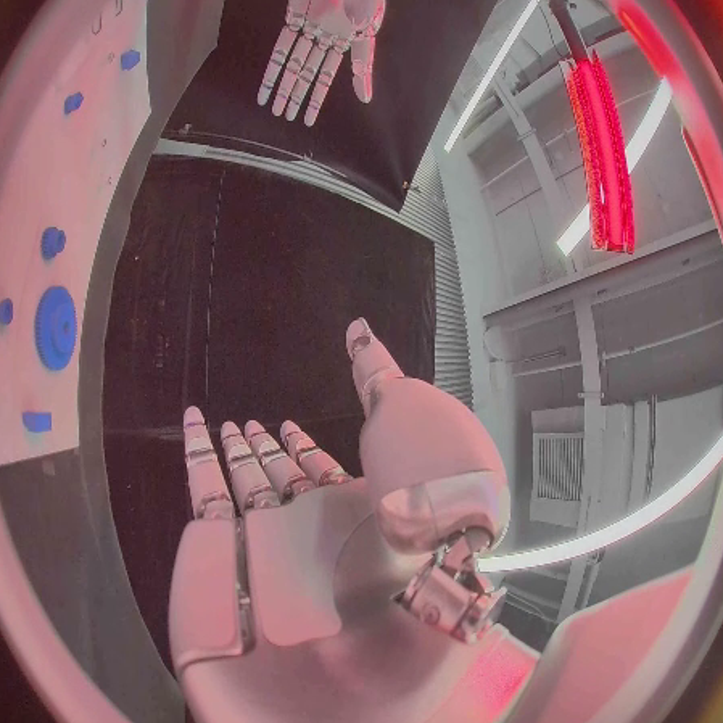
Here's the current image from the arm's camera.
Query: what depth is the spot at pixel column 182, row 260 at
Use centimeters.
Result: 57.6 cm.
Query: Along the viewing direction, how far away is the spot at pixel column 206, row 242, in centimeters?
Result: 62.2 cm.
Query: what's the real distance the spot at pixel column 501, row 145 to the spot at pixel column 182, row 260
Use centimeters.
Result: 325.9 cm.
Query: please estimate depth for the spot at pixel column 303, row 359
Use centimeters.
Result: 84.9 cm.
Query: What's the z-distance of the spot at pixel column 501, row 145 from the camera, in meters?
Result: 1.841 m.
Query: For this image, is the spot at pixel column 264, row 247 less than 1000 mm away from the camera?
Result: Yes.
